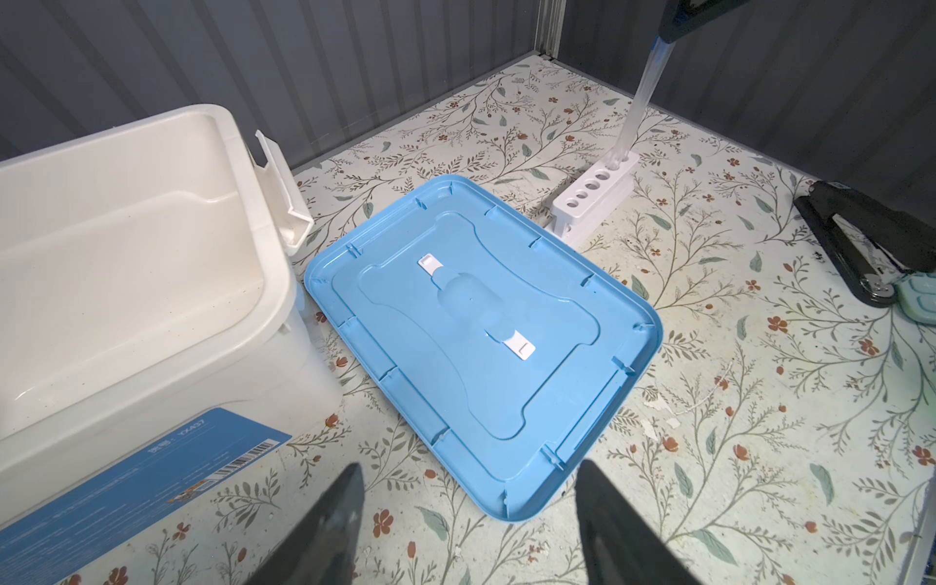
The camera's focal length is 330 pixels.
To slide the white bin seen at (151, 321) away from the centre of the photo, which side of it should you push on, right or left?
right
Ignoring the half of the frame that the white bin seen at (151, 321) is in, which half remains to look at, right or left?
right
